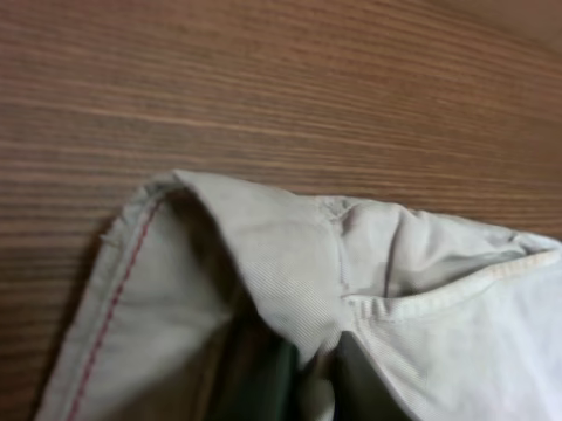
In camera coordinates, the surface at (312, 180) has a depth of 0.155 metres.
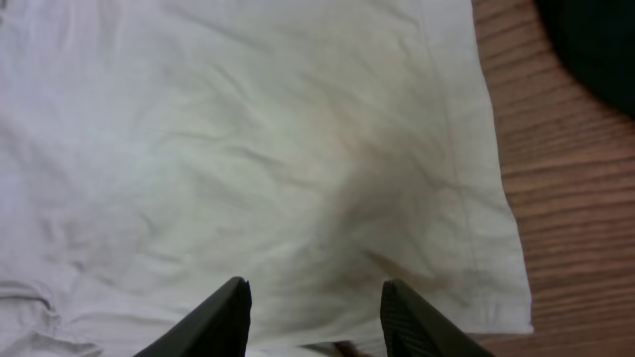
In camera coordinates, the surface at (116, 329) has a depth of 0.247 metres.
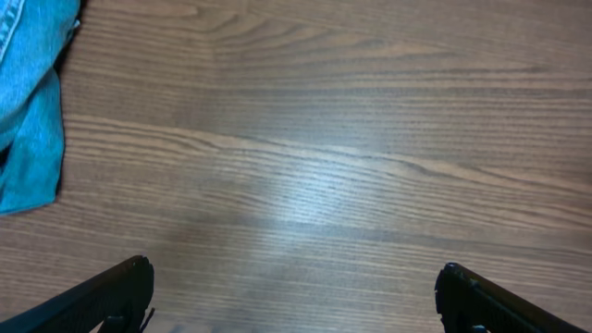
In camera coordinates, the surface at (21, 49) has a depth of 0.223 metres.
